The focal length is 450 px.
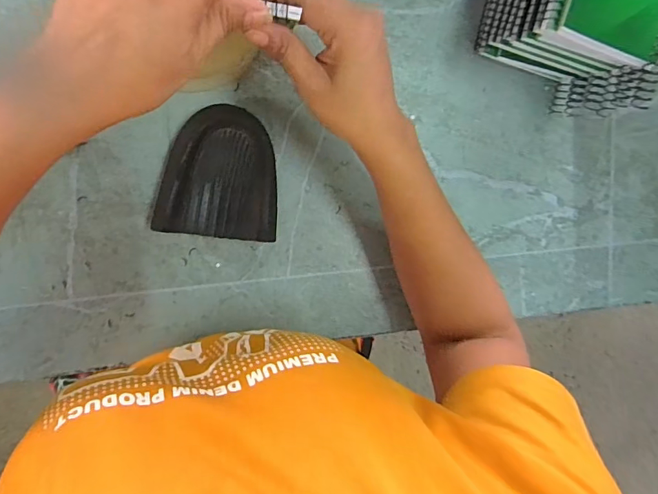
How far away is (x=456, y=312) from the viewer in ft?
1.176

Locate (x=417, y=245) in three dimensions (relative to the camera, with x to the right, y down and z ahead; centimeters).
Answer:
(6.7, -0.1, 35.0)

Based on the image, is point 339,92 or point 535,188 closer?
point 339,92

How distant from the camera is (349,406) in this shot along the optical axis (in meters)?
0.253

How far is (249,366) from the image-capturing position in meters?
0.277

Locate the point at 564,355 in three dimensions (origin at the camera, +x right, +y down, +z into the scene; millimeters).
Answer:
(807, 374, 1623)

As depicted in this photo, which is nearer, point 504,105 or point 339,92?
point 339,92

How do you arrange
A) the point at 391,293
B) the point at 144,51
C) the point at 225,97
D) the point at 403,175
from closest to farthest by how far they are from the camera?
the point at 144,51 < the point at 403,175 < the point at 225,97 < the point at 391,293

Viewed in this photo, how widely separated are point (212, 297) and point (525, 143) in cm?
32.3

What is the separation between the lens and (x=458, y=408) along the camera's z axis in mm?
303

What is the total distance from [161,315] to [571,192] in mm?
403

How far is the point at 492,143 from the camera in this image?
0.429 meters

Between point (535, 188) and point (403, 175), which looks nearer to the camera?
point (403, 175)

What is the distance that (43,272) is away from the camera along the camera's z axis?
36.0 cm

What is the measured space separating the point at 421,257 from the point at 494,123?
162 millimetres

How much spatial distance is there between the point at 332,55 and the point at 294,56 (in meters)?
0.024

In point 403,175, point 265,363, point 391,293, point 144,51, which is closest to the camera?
point 144,51

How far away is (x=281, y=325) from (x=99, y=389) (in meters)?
0.182

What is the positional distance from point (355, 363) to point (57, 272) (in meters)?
0.262

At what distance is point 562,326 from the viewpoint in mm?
1561

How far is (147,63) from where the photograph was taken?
0.203m

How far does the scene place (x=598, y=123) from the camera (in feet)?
1.465

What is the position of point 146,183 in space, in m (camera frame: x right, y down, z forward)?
(-0.156, -0.054, 0.369)
